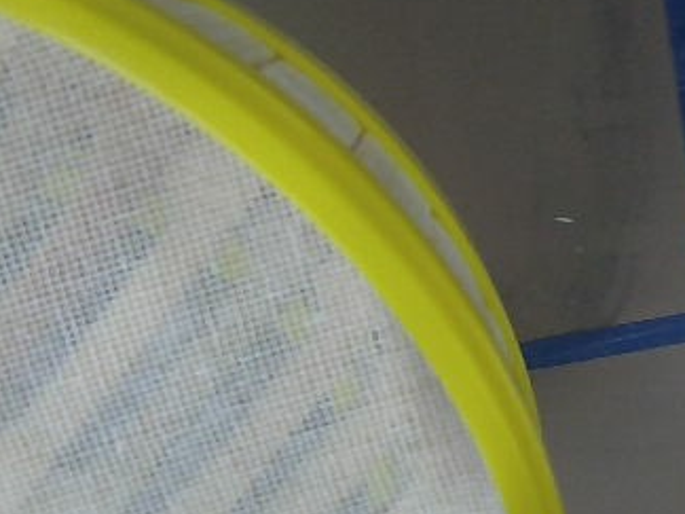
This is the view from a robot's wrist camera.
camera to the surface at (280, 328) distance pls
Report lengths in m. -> 0.157 m
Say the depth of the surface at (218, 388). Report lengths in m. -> 0.161 m
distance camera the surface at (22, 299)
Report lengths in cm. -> 16.0 cm
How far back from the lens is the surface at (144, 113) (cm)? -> 14.7 cm
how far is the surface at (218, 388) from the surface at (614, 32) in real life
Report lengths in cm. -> 19.3 cm
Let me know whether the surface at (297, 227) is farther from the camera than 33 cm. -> no
